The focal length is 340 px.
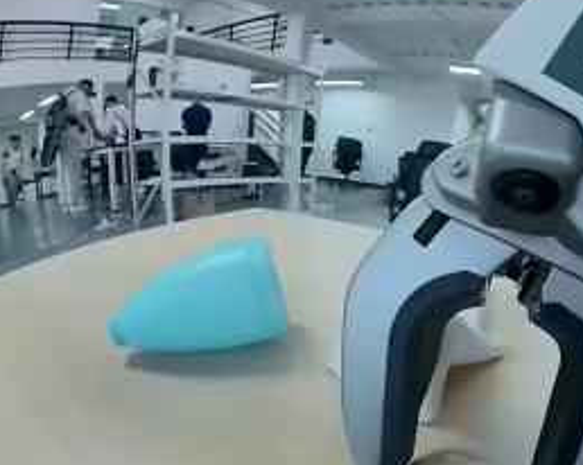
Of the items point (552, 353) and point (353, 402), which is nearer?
point (353, 402)

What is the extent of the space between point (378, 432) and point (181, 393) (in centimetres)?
17.6

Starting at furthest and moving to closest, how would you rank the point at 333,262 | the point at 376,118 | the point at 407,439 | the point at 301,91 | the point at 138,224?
the point at 376,118 → the point at 301,91 → the point at 138,224 → the point at 333,262 → the point at 407,439

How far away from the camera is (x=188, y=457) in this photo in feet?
0.60

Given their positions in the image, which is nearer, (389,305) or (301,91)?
(389,305)

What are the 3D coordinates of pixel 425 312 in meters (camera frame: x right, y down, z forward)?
(0.050, 0.029, 0.122)

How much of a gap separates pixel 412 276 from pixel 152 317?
215mm

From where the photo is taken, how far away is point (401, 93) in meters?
6.18

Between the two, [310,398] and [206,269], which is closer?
[310,398]

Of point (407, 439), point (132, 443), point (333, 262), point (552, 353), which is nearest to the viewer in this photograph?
point (407, 439)

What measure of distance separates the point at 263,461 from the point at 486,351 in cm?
19.8

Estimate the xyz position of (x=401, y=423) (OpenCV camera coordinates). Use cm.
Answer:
(3.8, 7.1, 11.2)

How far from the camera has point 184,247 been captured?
638 millimetres

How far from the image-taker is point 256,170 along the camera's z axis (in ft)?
13.93

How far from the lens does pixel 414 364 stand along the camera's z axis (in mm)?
125

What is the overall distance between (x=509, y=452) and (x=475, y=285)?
5.50 inches

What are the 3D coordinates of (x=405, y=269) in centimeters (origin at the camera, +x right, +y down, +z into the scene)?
(4.1, 1.2, 12.4)

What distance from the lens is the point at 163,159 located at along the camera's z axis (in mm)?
3099

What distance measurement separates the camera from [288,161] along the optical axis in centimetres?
478.5

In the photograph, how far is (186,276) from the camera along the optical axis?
0.892 feet

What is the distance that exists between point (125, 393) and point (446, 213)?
0.823ft

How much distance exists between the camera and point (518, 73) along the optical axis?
95mm

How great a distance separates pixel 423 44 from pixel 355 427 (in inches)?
239.13
